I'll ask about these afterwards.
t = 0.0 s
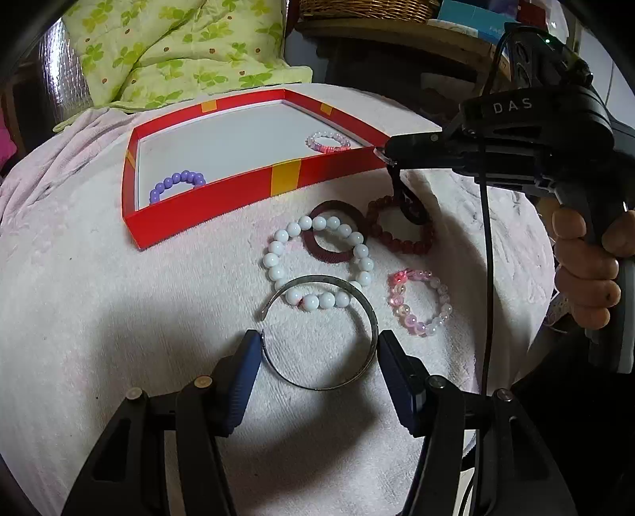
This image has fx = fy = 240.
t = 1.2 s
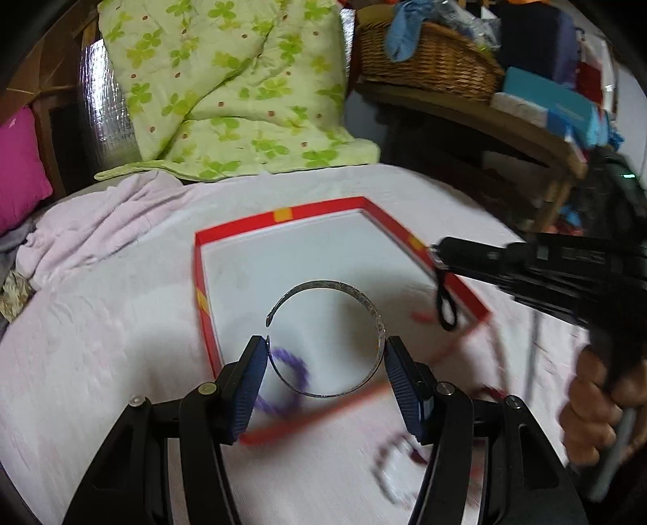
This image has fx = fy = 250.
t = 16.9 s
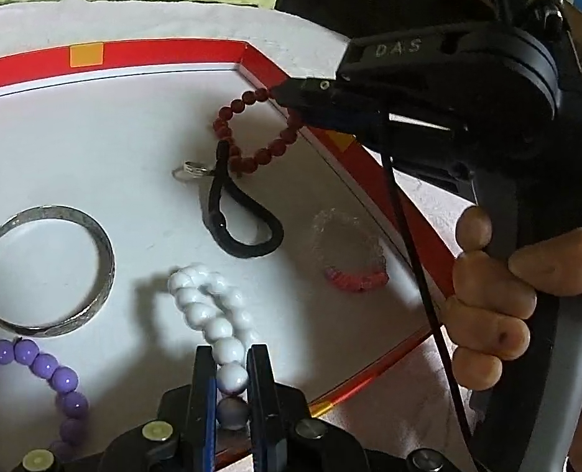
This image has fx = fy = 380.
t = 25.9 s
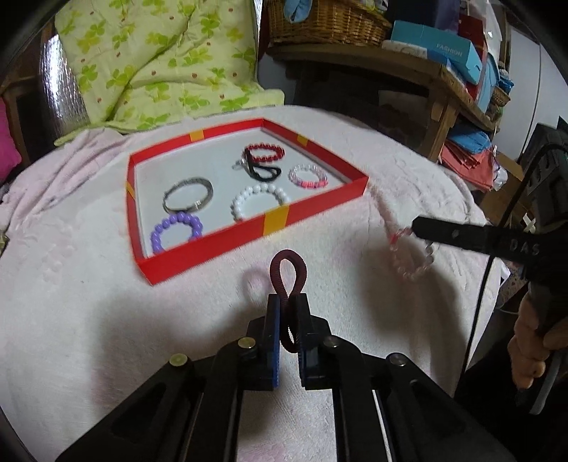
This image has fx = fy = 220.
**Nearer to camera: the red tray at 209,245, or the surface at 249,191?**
the red tray at 209,245

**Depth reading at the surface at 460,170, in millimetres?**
748 millimeters

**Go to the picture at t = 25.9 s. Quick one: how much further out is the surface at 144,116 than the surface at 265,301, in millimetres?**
341 millimeters

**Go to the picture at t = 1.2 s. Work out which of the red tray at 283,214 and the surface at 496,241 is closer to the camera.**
the red tray at 283,214

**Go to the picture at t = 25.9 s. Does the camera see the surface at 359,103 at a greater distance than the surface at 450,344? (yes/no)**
yes

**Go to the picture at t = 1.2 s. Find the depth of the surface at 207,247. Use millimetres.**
309 millimeters

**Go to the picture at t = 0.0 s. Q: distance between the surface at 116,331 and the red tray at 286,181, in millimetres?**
167 millimeters

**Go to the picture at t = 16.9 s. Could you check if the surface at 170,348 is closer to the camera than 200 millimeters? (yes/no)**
yes

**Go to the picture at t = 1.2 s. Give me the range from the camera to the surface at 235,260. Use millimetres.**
293 millimeters

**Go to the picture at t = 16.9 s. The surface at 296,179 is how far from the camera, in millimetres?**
236 millimeters

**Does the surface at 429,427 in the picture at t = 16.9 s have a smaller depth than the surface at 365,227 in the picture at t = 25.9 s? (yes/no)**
yes

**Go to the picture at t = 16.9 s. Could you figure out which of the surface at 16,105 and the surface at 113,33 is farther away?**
the surface at 113,33

